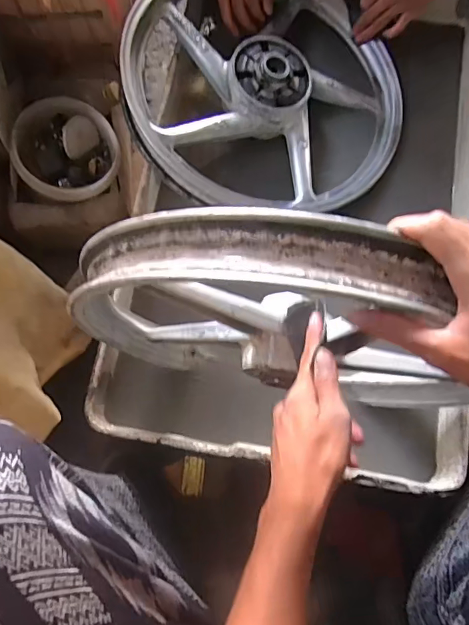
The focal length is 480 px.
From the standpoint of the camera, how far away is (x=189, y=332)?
1.807ft

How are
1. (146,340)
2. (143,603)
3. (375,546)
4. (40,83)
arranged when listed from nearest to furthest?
(143,603) < (146,340) < (375,546) < (40,83)

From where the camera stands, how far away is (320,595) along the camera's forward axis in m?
0.682

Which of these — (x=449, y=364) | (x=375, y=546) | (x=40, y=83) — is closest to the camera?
(x=449, y=364)

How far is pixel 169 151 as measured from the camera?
693mm

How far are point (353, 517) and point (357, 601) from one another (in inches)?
4.34

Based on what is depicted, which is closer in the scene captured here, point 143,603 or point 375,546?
point 143,603

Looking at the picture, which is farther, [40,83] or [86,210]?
[40,83]

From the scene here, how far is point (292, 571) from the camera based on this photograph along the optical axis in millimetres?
330

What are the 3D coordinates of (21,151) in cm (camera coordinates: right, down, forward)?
(-29.7, -22.3, 67.3)

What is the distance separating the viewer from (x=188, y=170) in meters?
0.698

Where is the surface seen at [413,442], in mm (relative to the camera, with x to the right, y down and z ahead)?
(248, 180, 662)

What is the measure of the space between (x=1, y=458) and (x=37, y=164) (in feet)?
1.689

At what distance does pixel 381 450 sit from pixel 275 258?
45.6 cm

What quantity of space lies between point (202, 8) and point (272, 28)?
0.135 m

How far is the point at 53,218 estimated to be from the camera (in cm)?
71.5

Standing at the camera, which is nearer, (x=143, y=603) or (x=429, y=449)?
(x=143, y=603)

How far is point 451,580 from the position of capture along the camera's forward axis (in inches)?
20.58

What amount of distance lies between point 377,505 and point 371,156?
1.741 feet

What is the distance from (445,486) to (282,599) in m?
0.347

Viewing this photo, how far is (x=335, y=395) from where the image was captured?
40.6cm

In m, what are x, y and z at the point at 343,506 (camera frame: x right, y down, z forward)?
(0.167, 0.296, 0.725)

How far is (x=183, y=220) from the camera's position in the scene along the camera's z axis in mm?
336
